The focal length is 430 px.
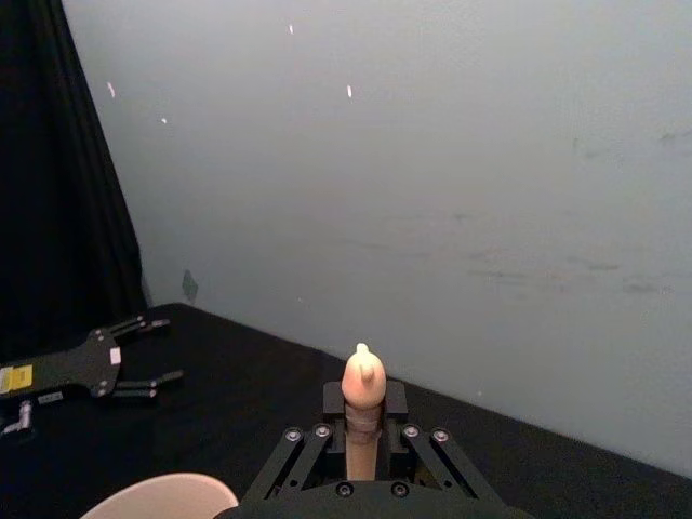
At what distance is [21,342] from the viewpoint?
873mm

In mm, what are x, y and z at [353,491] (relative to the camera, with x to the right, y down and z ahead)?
(2, 54, 98)

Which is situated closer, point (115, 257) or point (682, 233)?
point (682, 233)

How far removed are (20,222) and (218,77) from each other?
0.562 metres

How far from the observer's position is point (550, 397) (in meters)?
0.431

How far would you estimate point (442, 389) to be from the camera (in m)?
0.521

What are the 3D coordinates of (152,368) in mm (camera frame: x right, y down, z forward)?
(-297, 169, 662)

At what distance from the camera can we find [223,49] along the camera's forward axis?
60.0 cm

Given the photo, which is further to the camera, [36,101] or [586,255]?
[36,101]

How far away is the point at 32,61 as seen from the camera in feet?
2.805

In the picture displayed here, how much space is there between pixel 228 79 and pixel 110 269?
0.571m

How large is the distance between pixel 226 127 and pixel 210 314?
375 mm

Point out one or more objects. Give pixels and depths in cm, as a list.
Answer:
- dark curtain [42, 161]: 87.9 cm

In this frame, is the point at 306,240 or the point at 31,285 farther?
the point at 31,285

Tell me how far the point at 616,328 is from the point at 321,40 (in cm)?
42.6

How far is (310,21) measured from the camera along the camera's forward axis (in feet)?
1.608

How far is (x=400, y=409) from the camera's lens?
0.143 meters

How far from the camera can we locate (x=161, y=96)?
0.736 metres
